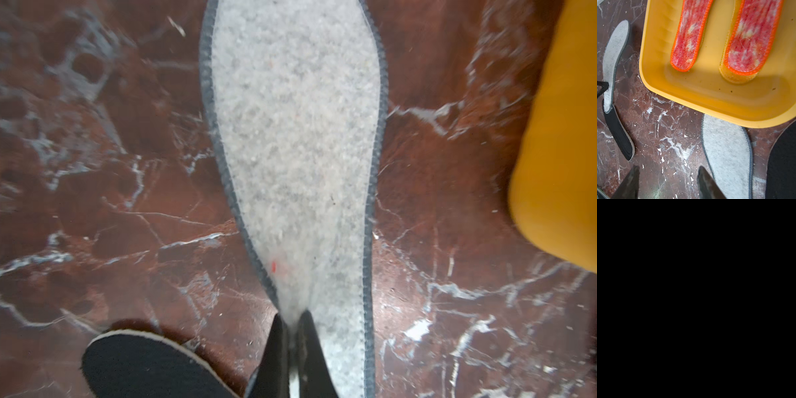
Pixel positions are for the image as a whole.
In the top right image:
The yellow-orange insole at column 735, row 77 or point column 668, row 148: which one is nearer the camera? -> The yellow-orange insole at column 735, row 77
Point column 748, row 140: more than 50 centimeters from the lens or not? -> Nope
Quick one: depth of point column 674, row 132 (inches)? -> Roughly 11.5 inches
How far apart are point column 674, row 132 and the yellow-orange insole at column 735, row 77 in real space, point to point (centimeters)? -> Roughly 17.0 centimeters
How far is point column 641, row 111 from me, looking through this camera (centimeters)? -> Roughly 33.3 centimeters
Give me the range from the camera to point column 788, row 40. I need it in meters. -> Roughly 0.207 meters
